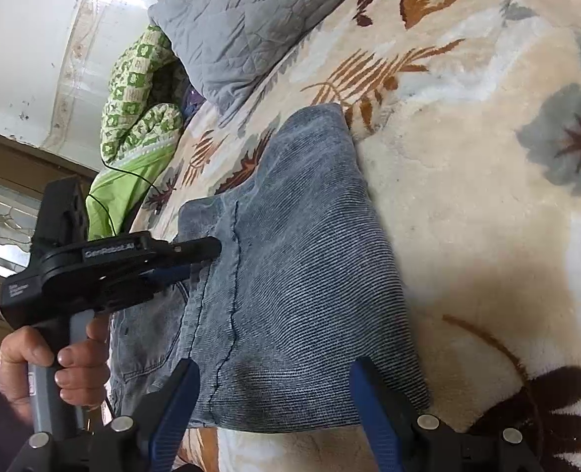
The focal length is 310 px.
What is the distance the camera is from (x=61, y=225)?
180mm

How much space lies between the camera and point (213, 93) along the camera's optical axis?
1.640 ft

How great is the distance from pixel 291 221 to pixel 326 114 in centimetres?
7.7

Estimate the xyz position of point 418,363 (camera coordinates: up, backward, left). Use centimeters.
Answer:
(-4.8, -10.5, -5.1)

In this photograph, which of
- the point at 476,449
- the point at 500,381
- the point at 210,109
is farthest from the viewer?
the point at 210,109

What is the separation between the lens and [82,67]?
0.824 m

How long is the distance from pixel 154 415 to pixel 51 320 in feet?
0.514

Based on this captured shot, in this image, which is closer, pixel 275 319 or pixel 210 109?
pixel 275 319

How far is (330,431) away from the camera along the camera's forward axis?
122 millimetres

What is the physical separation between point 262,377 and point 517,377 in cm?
12.3

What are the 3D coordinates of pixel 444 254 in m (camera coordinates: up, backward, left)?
(-0.006, -0.120, -0.067)

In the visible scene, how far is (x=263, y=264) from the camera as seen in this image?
0.190m

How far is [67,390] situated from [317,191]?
20.8 centimetres

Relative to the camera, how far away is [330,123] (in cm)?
18.7

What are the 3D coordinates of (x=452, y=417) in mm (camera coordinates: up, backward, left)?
(-64, -86, -62)

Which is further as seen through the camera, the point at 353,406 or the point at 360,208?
the point at 360,208

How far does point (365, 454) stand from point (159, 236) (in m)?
0.567

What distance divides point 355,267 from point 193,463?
0.948 feet

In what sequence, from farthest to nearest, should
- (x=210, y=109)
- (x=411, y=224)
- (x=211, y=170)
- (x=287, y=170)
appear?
(x=210, y=109) → (x=211, y=170) → (x=287, y=170) → (x=411, y=224)

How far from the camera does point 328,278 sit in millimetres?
143

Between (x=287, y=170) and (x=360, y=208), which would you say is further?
(x=287, y=170)

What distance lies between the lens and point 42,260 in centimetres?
14.9

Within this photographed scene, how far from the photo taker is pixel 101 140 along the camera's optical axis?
662 mm
